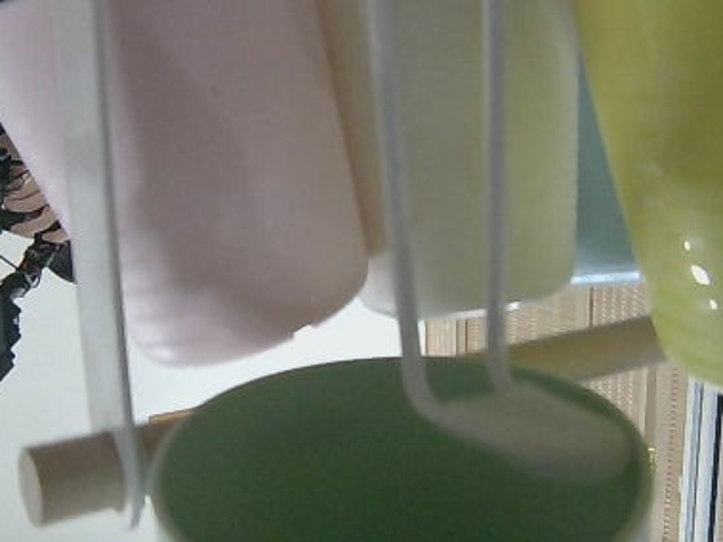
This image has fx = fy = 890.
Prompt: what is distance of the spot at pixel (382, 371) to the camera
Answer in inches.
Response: Somewhere near 6.4 inches.

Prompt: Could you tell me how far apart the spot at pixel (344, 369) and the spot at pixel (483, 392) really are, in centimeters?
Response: Looks like 2.6 centimeters.

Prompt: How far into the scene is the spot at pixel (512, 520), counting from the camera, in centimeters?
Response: Depth: 15.9 centimeters.

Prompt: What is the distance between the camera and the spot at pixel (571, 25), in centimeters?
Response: Approximately 20.9 centimeters.

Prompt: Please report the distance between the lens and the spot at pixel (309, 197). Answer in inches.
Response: Roughly 7.1 inches.

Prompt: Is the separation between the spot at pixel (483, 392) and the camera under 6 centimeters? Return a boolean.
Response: false

